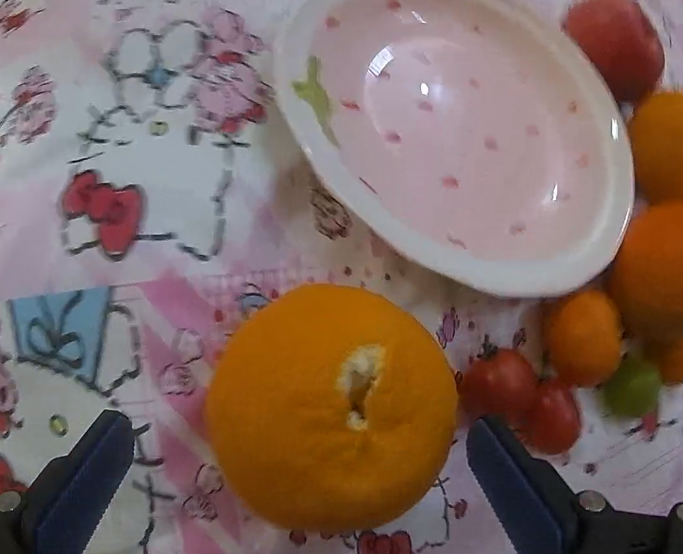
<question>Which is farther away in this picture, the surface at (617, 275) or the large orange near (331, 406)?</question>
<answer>surface at (617, 275)</answer>
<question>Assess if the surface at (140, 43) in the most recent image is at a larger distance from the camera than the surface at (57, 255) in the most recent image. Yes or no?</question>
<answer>Yes.</answer>
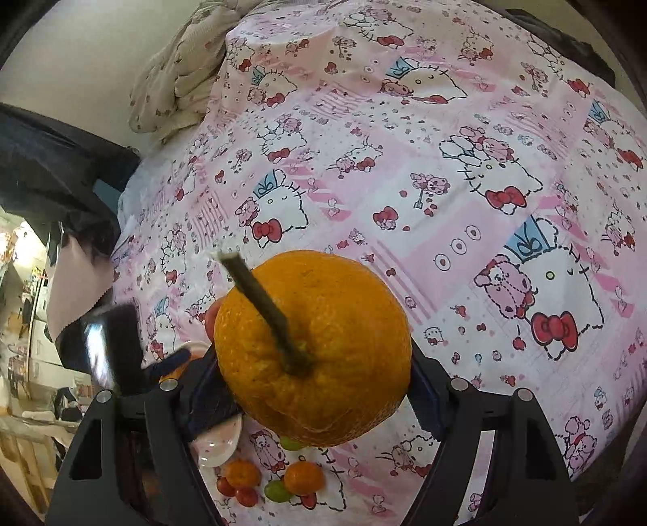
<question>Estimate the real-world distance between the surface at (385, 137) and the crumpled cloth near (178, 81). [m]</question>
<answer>0.770</answer>
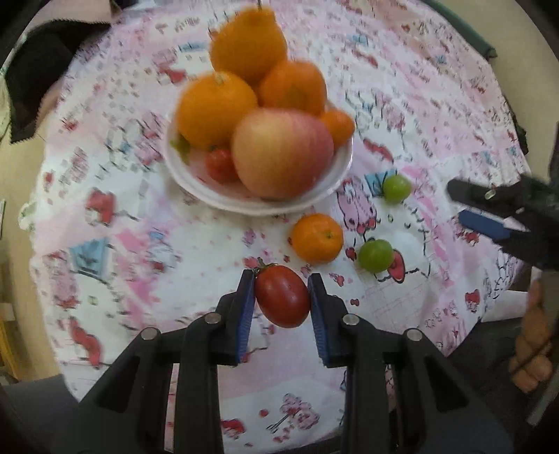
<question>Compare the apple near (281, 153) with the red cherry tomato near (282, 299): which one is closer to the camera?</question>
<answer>red cherry tomato</answer>
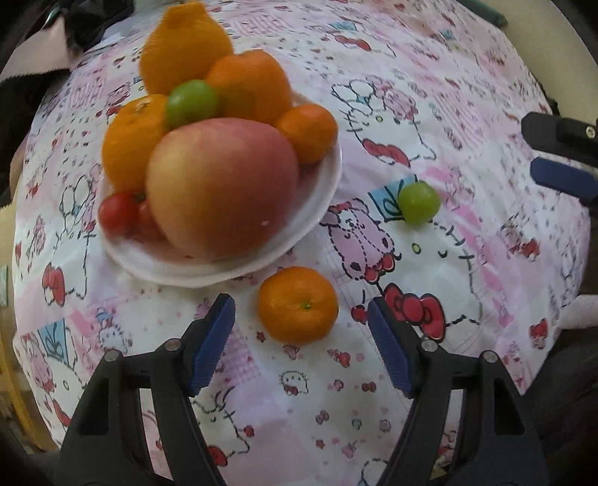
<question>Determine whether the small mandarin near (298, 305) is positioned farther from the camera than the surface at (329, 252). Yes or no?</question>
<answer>No.</answer>
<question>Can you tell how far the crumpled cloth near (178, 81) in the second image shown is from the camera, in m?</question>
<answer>0.574</answer>
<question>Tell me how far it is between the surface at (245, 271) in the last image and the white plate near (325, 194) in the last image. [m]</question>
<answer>0.067</answer>
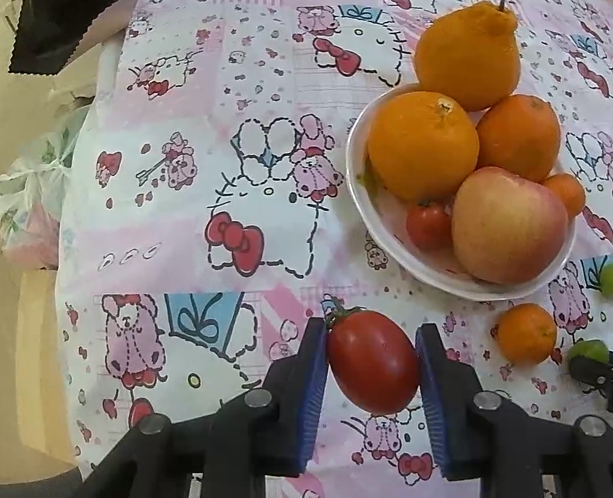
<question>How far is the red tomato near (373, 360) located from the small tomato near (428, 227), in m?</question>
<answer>0.142</answer>
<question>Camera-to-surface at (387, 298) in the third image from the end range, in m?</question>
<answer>0.188</answer>
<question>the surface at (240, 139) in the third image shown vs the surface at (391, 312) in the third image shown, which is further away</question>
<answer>surface at (391, 312) in the third image shown</answer>
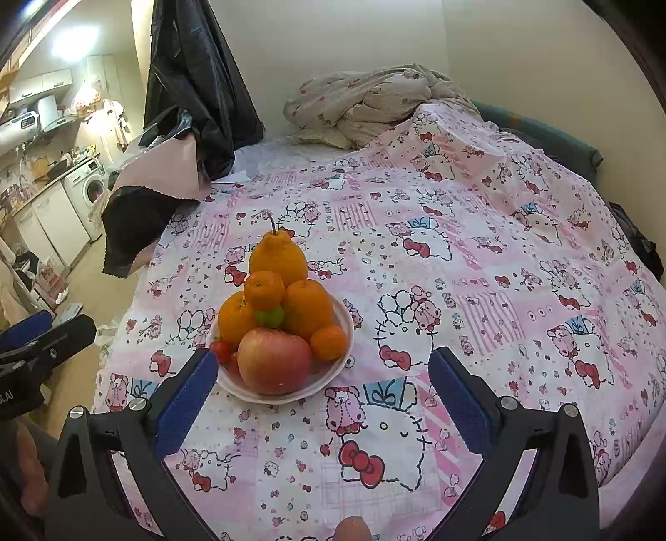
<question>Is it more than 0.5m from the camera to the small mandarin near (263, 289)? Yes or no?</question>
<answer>No.</answer>
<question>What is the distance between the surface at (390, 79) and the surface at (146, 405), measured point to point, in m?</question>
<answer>1.055</answer>
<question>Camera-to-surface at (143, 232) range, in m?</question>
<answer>0.499</answer>
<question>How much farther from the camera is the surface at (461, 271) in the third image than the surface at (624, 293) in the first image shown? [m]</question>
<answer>0.050</answer>
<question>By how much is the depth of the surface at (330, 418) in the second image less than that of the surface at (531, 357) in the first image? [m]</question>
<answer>0.104</answer>
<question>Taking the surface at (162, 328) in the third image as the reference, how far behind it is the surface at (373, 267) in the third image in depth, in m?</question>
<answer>0.036</answer>
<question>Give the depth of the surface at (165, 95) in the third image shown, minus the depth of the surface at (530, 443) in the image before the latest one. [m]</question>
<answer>0.155</answer>
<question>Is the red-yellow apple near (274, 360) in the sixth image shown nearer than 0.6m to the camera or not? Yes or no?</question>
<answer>Yes.</answer>
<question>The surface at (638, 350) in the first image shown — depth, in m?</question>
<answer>0.184</answer>
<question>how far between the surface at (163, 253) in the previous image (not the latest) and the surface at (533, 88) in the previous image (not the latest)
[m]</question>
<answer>0.395</answer>
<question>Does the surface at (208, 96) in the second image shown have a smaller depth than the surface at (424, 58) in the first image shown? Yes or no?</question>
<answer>No.</answer>
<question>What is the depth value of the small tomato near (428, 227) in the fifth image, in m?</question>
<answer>0.224</answer>
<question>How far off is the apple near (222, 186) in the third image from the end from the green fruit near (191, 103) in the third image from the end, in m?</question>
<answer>0.065</answer>
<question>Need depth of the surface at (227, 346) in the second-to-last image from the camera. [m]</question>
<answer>0.217</answer>
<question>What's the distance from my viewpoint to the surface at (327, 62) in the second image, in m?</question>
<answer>0.364</answer>
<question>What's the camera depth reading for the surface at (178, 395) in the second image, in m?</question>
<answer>0.069</answer>
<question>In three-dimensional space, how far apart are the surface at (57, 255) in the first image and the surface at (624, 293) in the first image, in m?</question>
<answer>0.257</answer>
